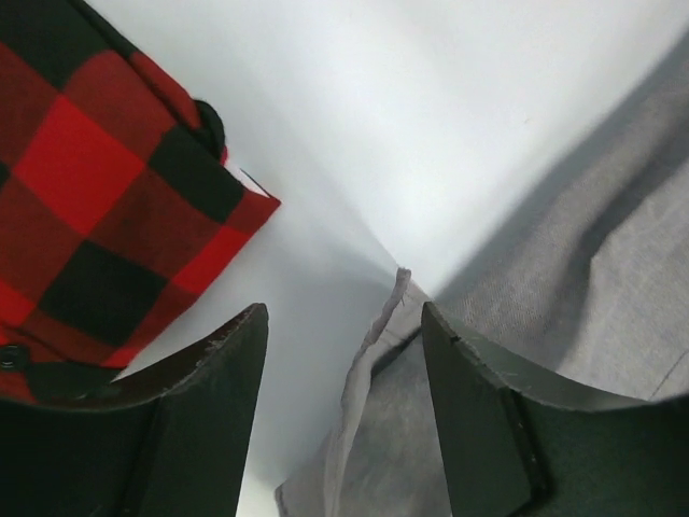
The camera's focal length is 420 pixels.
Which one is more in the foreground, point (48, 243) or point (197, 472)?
point (197, 472)

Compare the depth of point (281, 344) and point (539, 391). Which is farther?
point (281, 344)

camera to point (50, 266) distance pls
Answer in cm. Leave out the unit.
16.9

